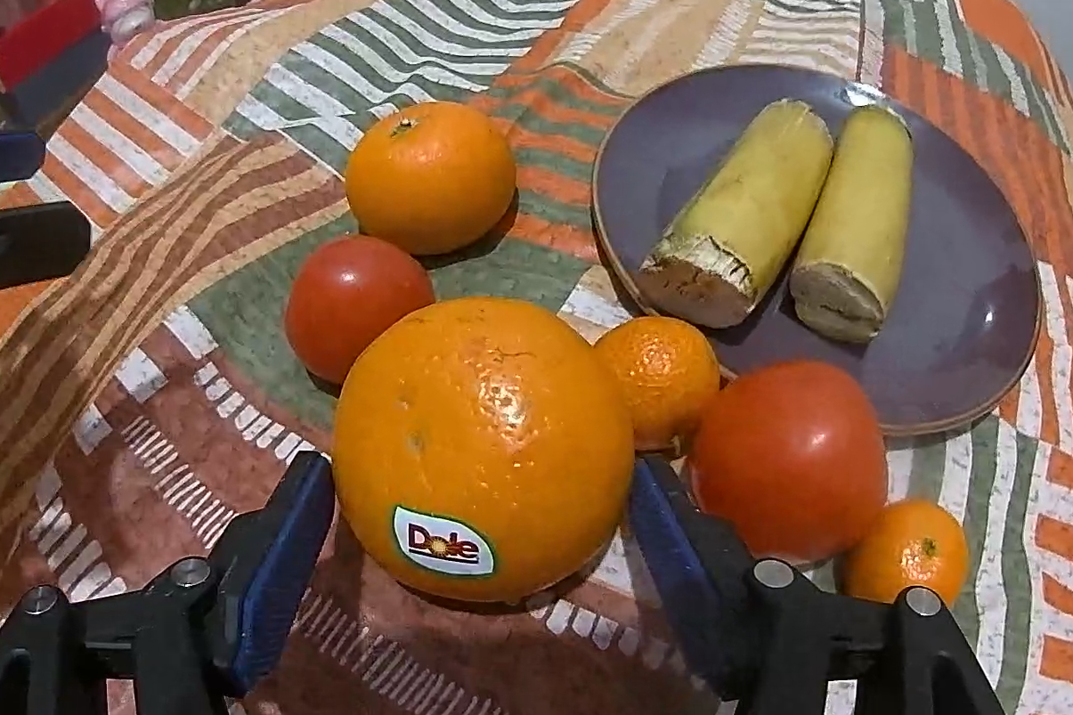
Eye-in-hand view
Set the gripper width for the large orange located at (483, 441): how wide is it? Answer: About 6 centimeters.
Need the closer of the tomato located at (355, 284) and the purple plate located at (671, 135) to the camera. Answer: The tomato.
